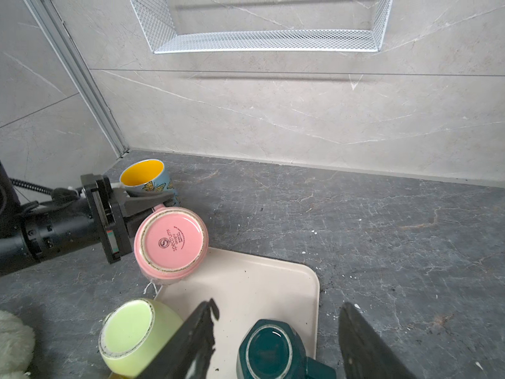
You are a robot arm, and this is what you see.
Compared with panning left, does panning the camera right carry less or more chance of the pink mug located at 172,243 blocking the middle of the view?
Less.
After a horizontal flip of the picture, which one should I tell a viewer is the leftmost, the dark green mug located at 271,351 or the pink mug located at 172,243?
The dark green mug.
